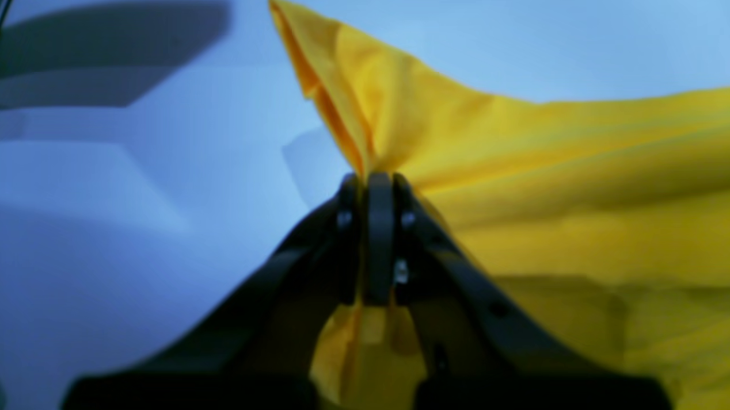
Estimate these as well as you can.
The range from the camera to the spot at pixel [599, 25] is 161 millimeters.
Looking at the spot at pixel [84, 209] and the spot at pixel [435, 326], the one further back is the spot at pixel [84, 209].
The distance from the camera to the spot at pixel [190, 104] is 229 millimeters.
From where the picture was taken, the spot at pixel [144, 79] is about 244 millimeters away.
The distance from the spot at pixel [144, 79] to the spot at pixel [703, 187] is 348 millimeters.
